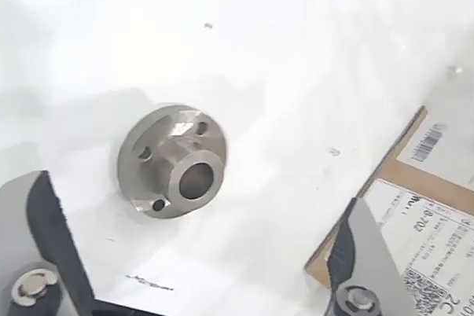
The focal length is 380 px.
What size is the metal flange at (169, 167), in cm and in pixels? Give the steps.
Real size ≈ 5.5 cm
Endpoints: (142, 213), (203, 112)
Size in pixels = √((203 − 142)² + (213 − 112)²) = 118 px
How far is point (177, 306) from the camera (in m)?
0.239
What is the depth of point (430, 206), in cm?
25.5
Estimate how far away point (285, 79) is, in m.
0.204
